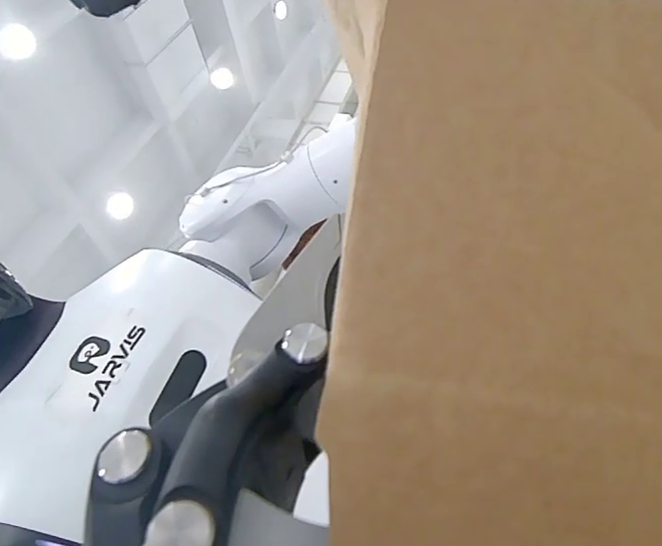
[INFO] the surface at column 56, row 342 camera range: 449 mm
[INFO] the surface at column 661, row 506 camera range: 49 mm
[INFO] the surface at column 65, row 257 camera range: 4155 mm
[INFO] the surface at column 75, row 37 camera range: 3881 mm
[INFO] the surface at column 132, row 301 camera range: 458 mm
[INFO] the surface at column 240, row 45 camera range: 5141 mm
